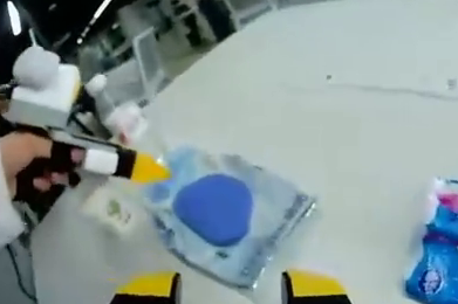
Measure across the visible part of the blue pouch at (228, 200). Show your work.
Actual size ≈ 12.5 cm
Endpoints: (188, 264), (251, 165)
Apparent size = √((251 - 188)² + (264 - 165)²) = 117 px
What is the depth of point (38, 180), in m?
0.198
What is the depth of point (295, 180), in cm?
24.7
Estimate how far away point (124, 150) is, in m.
0.243
